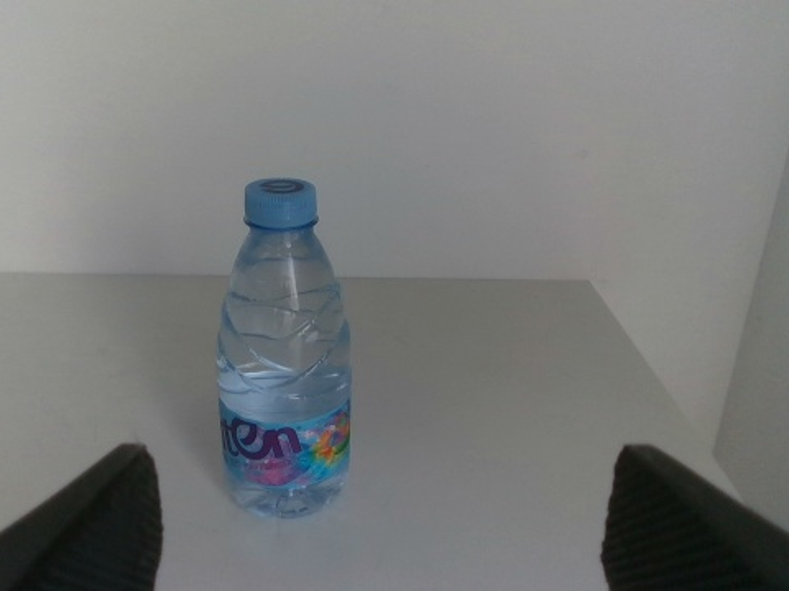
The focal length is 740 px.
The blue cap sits 32.0 centimeters from the camera.
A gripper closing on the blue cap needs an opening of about 3.0 centimeters.
